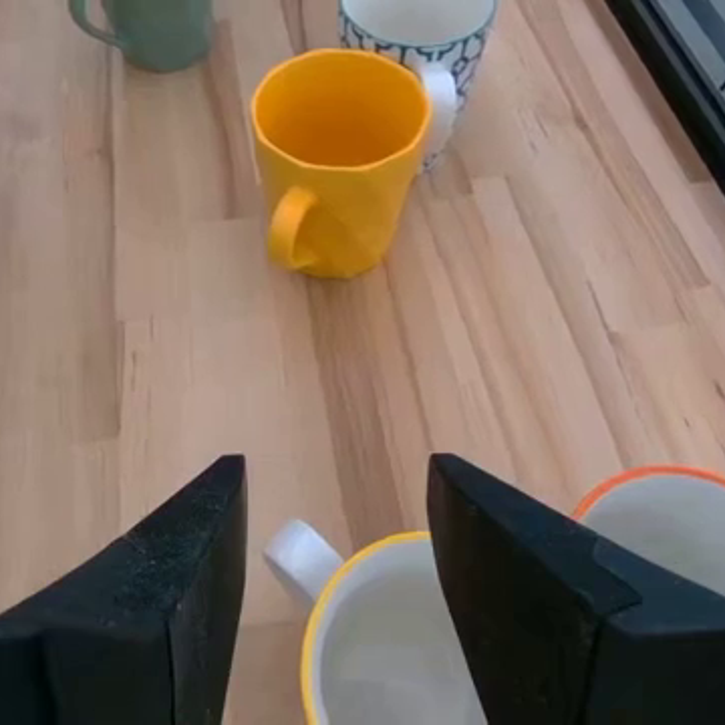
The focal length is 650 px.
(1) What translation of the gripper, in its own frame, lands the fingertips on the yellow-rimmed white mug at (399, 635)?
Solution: right: 1.2 in; down: 4.9 in; forward: 3.8 in
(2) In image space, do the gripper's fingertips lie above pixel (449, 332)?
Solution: nope
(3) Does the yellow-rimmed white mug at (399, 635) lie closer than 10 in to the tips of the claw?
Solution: yep
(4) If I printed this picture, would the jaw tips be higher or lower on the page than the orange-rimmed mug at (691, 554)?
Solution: higher
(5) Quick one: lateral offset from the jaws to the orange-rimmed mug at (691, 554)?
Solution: right: 5.2 in
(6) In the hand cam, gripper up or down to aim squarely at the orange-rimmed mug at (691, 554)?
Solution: down
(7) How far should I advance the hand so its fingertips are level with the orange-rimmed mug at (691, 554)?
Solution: ~3.8 in
